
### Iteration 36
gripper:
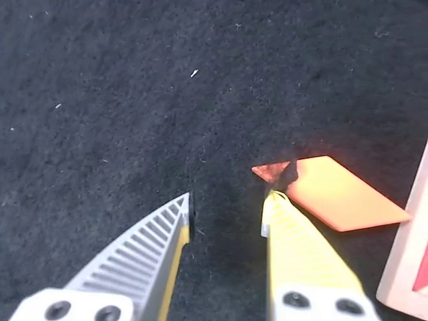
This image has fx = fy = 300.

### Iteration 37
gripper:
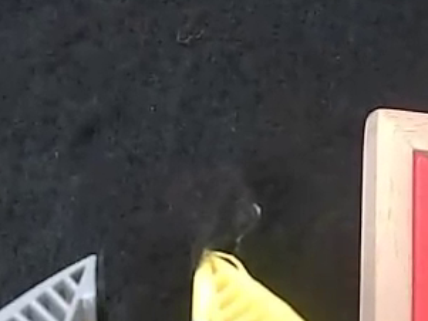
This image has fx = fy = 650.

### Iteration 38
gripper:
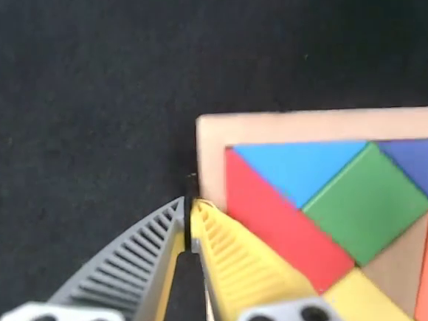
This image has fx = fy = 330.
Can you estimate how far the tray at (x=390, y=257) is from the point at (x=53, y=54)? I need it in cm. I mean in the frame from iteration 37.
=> About 9.6 centimetres.
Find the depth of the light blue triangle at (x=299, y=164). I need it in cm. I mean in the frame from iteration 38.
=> About 12.3 centimetres.
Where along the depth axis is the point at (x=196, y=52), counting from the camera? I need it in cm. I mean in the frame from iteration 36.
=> About 14.5 centimetres.
